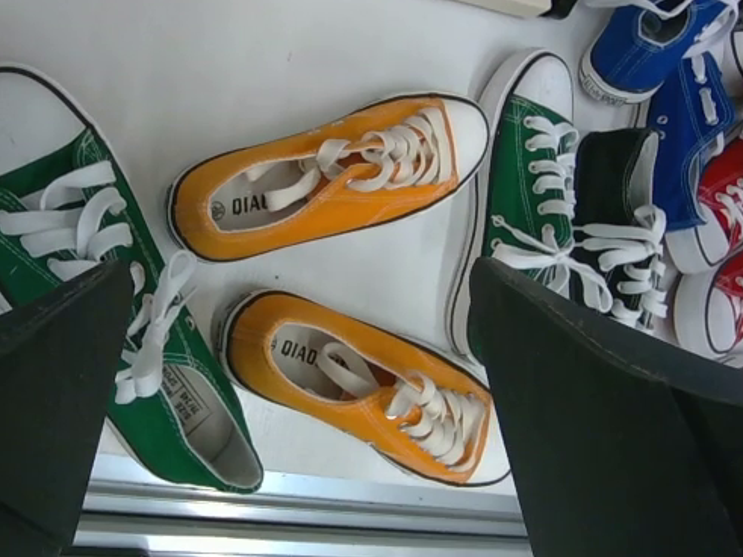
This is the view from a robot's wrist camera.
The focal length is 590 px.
Measured side to side, is the orange shoe at (386, 162) larger than 4.6 centimeters? (yes/no)
Yes.
Can you see whether the green sneaker at (37, 203) or the orange shoe at (386, 162) is farther from the camera?
The orange shoe is farther.
Need depth of the black sneaker at (618, 227) from the camera. In centimetres, please. A rough figure will do.
That's 46 centimeters.
